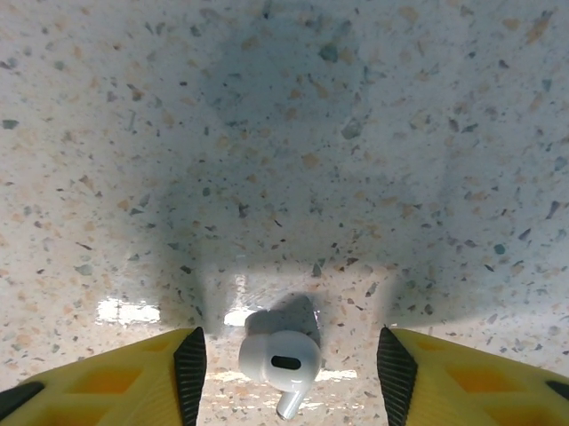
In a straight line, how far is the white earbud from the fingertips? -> 0.6 cm.
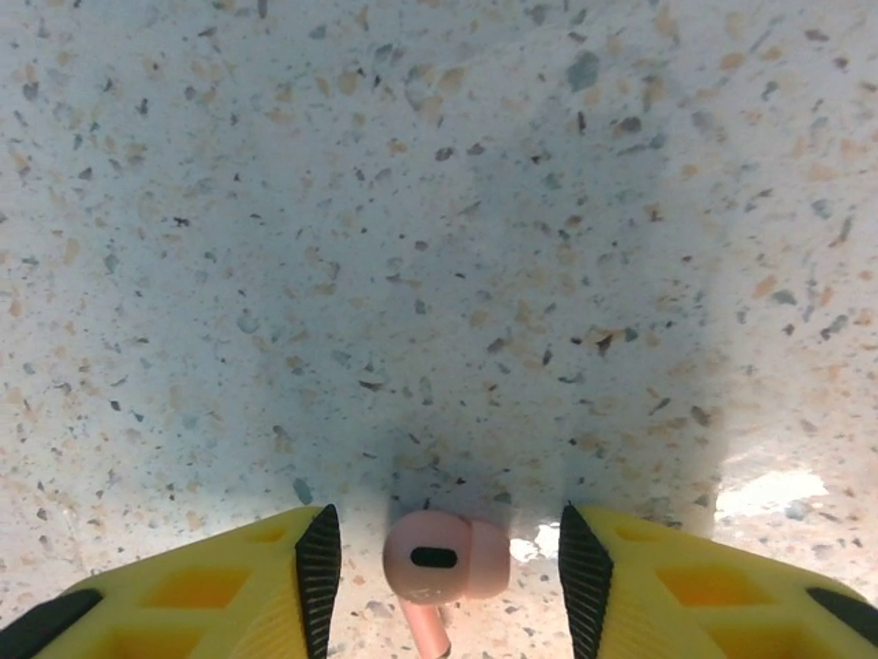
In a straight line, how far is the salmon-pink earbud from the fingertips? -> 0.8 cm.
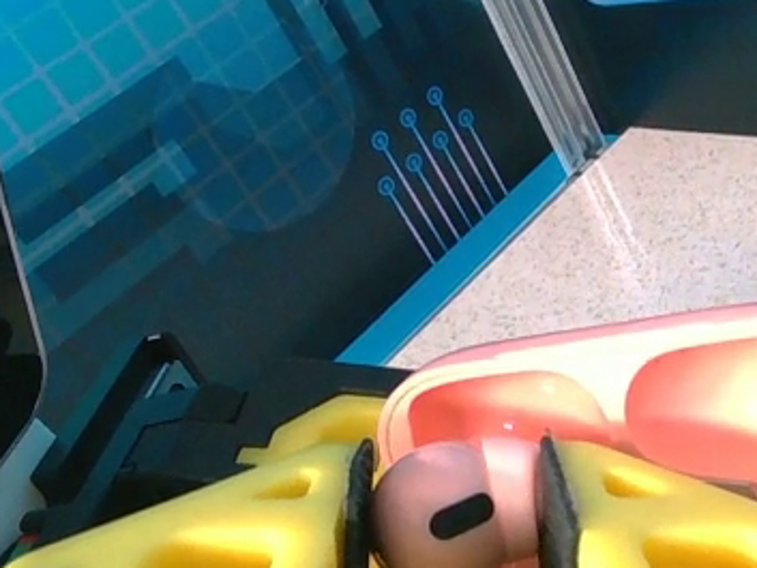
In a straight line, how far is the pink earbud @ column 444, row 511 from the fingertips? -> 1.1 cm.
